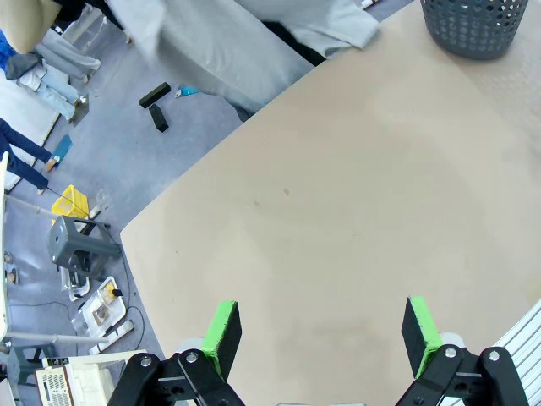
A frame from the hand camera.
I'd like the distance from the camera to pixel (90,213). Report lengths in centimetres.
The range from the camera to pixel (90,213) is 202.5 centimetres.
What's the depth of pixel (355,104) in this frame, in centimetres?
The z-distance from the camera to pixel (355,104) is 51.3 centimetres.
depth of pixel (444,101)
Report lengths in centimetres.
In camera coordinates, pixel (444,101) has a depth of 44.7 centimetres.
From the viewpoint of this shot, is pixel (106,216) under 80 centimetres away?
No.
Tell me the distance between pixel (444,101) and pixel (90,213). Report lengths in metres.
A string stretched from pixel (444,101) to pixel (90,213) would measure 2.292 metres.
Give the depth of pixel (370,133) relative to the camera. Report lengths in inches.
Pixel (370,133) is at a depth of 19.1 inches.
